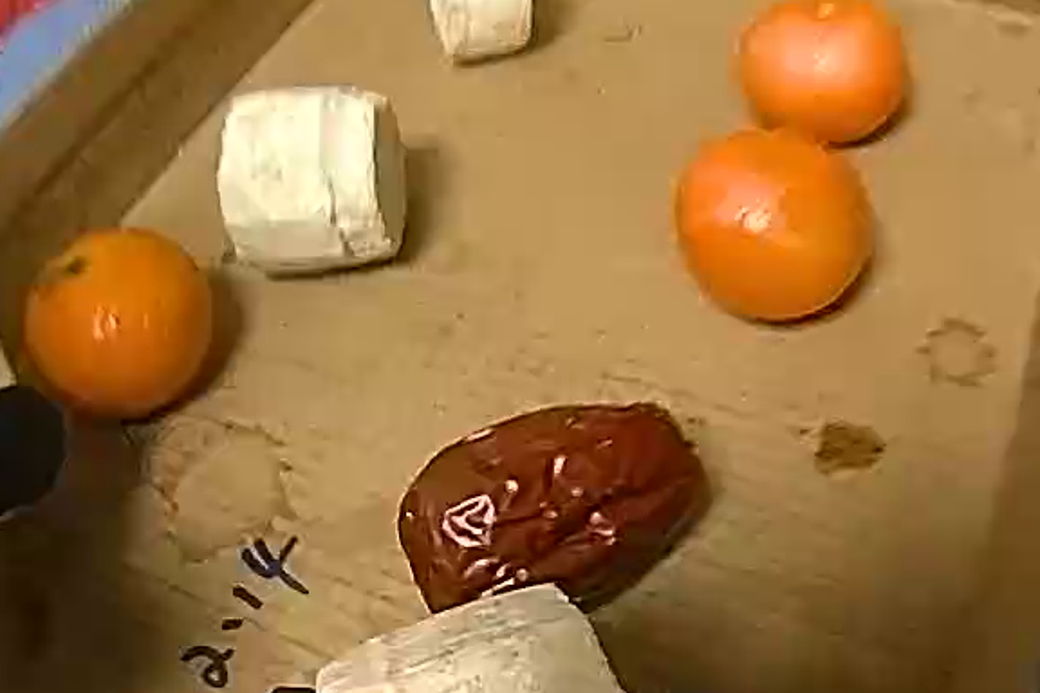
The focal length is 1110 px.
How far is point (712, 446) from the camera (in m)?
0.176
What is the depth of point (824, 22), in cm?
19.5
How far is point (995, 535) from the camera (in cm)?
15.5
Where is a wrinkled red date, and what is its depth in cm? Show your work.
Location: (582, 495)
Endpoints: (400, 513), (703, 498)
Span in pixels = √((703 - 400)² + (513 - 498)²) = 303 px
True span ≈ 4.5 cm
Distance from the camera = focal length · true span / span in pixels = 1110 · 4.5 / 303 = 16.5 cm
